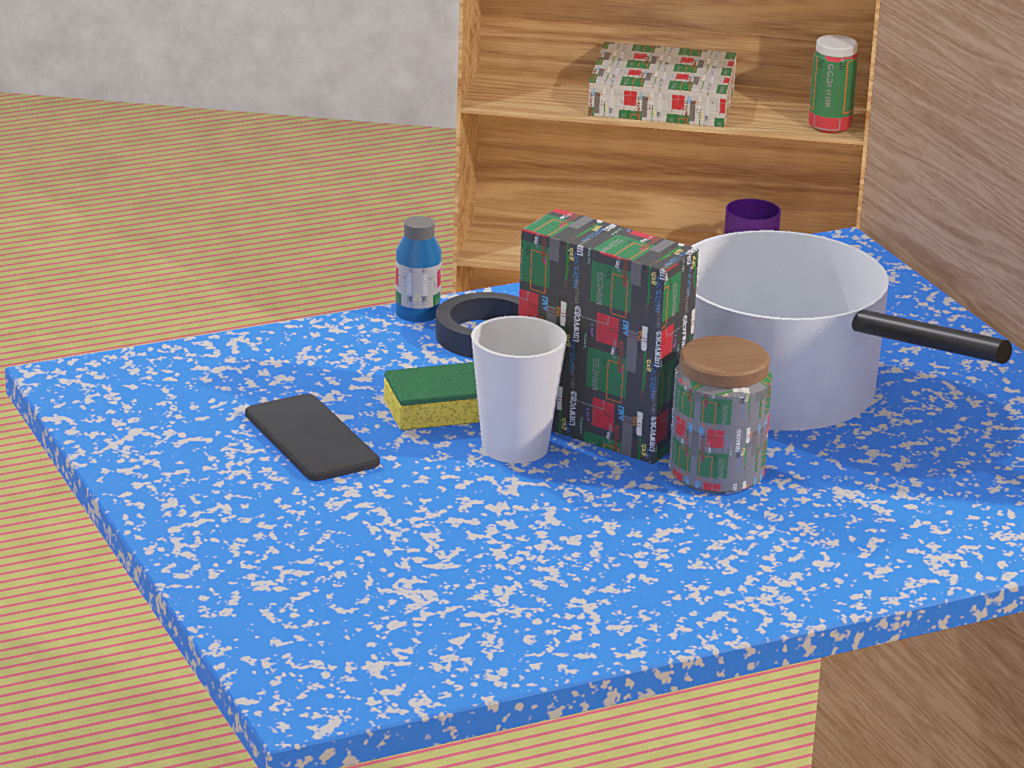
What depth does the camera see the sponge seen at (432,395) at, in cm? 277cm
If I'm looking through this camera, how far away is the spot at (781,426), in cm? 280cm
Roughly how far is the jar seen at (720,414) from the spot at (53,71) in the actual scene, in cm? 351cm
Say which is nearer to the lens: the spot at (53,71) or the cup seen at (517,385). the cup seen at (517,385)
From this vantage point, how far off is the jar seen at (720,414), in cm? 265cm
Camera-to-pot seen at (818,350) range, in cm? 277cm
